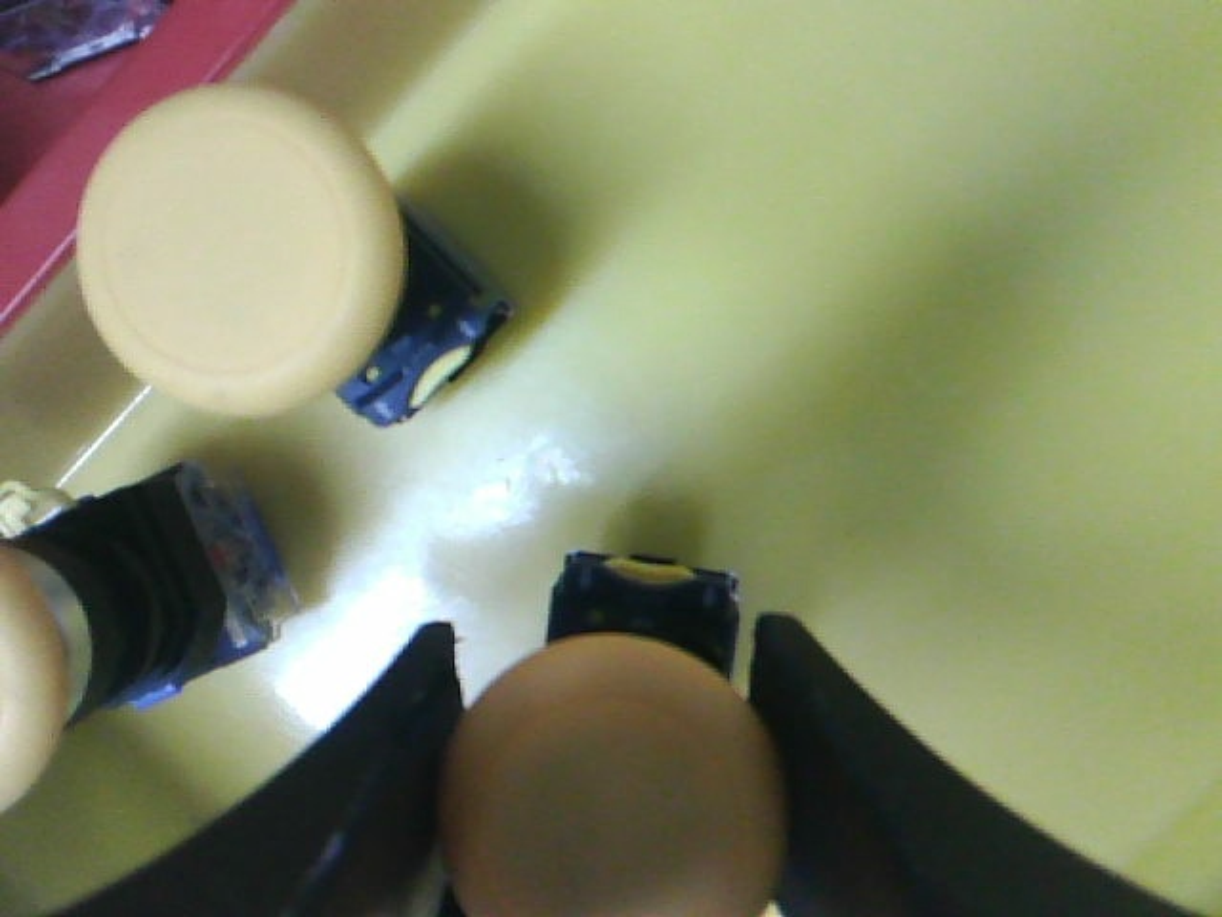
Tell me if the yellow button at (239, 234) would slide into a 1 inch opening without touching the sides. no
